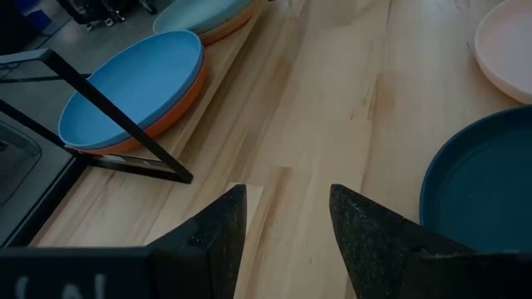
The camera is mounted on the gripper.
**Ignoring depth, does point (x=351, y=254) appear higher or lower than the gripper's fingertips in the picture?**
Lower.

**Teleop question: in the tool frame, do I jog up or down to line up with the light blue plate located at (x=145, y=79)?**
Up.

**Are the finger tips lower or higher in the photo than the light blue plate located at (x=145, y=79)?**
Lower.

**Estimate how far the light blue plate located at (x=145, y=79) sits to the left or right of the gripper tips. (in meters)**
Left: 0.169 m.

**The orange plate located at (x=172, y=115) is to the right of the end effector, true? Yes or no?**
No.

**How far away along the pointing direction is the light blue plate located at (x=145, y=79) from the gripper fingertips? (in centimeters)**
26.0 cm.

